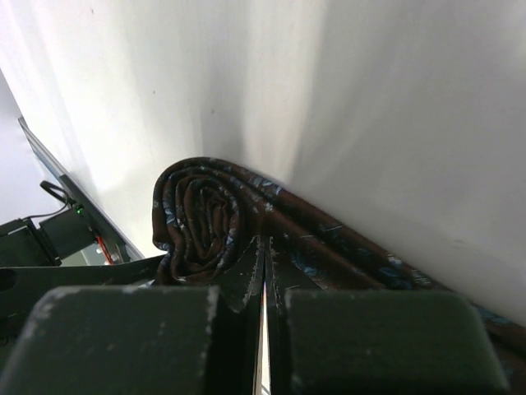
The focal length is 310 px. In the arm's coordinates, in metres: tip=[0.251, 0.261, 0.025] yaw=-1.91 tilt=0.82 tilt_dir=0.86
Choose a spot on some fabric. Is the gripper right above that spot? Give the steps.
Fabric: pixel (212, 203)
Where the gripper would land: (281, 230)
Error right in the image ≈ -0.029 m
Error up in the image ≈ 0.012 m
Image right, in the arm's axes = (cos(yaw), sin(yaw)) = (cos(-1.91), sin(-1.91)) = (-0.333, -0.943)
Image up, in the arm's axes = (-sin(yaw), cos(yaw)) = (0.943, -0.333)
Move = error right * image right + error up * image up = -0.029 * (-0.333, -0.943) + 0.012 * (0.943, -0.333) = (0.021, 0.023) m
Target = tip + move = (0.251, 0.261) + (0.021, 0.023) = (0.272, 0.284) m
Distance to move = sqrt(0.021^2 + 0.023^2) = 0.031 m
Lined up (within 0.02 m)? 0.031 >= 0.02, so no
